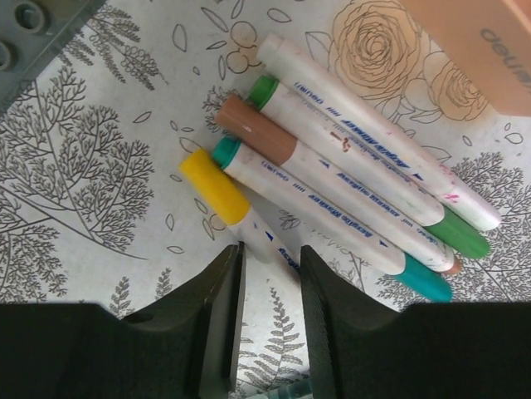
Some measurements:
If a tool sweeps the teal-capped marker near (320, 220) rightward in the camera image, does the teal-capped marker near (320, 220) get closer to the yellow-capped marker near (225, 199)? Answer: no
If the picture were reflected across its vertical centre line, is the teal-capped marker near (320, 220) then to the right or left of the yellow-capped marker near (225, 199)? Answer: left
